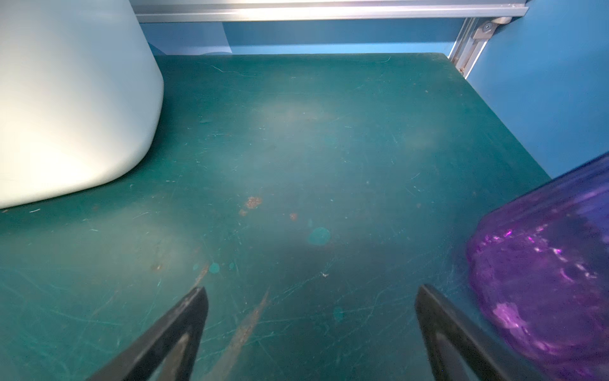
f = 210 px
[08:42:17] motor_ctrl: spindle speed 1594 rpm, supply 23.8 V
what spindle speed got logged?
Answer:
1594 rpm
Quick one: depth of the blue-purple vase seen at 543,280?
Answer:
0.103 m
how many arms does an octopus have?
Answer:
eight
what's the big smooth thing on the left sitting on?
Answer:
the scuffed green surface
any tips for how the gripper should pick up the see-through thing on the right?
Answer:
close on it slowly and gently, since it looks smooth and could slip or crack if squeezed too hard.
Estimate how far from the lens point 419,241 is.
Answer:
0.178 m
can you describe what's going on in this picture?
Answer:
a gripper with two dark fingers is pointed at a scratched, worn green surface. there's a smooth white rounded object on the left and a shiny see-through purple one on the right. blue panels and a silver metal rail are at the back.
With point 54,217 as zero, what's the depth of point 263,94?
Answer:
0.115 m
